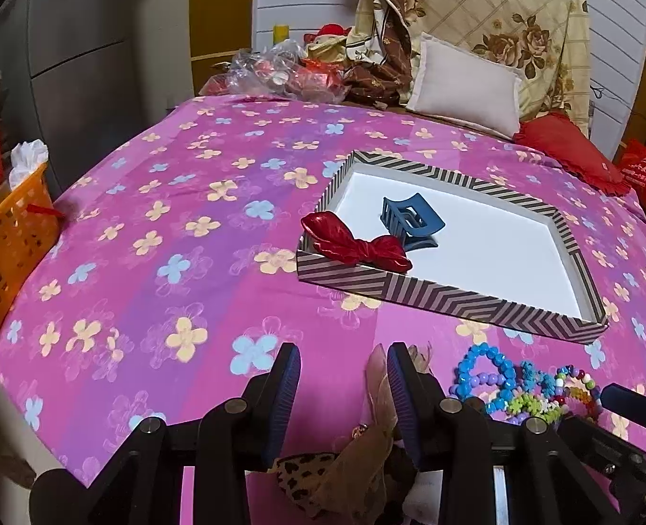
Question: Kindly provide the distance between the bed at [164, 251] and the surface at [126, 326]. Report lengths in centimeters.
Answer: 10.0

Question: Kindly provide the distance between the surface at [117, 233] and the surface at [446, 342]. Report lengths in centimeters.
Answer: 40.9

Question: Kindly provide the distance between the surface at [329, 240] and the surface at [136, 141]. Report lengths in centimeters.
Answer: 58.1

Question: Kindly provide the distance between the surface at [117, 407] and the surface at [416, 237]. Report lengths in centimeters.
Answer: 32.1

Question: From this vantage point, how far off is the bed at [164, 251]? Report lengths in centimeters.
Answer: 29.7

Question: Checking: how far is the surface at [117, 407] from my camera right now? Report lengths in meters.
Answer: 0.172

